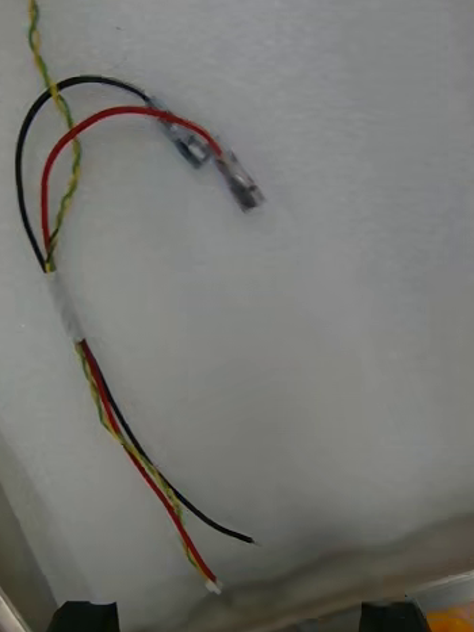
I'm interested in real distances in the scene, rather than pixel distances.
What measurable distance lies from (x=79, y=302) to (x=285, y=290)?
6.7 cm

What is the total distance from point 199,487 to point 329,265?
0.092 metres

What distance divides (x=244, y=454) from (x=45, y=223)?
0.331 feet

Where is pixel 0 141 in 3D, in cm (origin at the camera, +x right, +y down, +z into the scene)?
(-7.0, -5.2, 16.3)

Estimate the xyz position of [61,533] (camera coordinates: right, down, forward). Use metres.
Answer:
(-0.067, 0.084, 0.199)

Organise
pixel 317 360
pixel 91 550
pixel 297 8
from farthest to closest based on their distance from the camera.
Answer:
pixel 91 550 → pixel 317 360 → pixel 297 8

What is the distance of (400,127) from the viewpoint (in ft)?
0.516

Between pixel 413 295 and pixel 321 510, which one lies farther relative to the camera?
pixel 321 510

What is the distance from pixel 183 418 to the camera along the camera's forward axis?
184mm

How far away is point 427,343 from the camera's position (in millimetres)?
173

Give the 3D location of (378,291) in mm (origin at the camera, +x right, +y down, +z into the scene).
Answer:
(45, -8, 170)

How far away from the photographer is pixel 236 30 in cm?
15.3

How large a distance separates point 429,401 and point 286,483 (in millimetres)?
58

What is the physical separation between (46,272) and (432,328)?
4.93 inches

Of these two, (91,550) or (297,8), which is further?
(91,550)

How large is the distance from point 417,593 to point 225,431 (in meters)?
0.084

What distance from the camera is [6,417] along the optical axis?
18.8 centimetres

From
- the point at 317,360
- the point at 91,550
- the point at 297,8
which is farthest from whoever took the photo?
the point at 91,550

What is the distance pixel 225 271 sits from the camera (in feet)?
0.558

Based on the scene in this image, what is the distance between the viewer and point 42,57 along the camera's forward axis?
0.513 feet

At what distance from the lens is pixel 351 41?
0.152 metres

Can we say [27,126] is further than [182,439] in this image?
No

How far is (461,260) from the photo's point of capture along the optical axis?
16.6 cm
